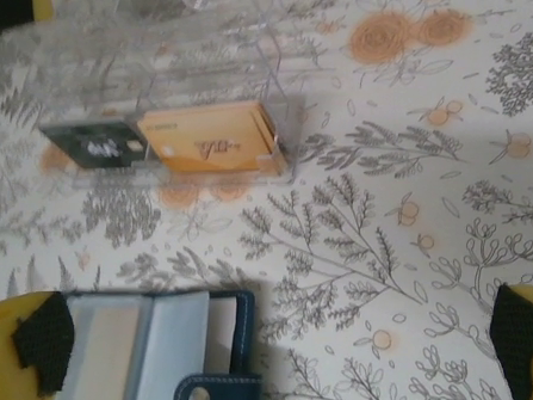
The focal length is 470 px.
**Distance of the card holder at x=149, y=354 from the gripper fingertips, in m?**
0.21 m.

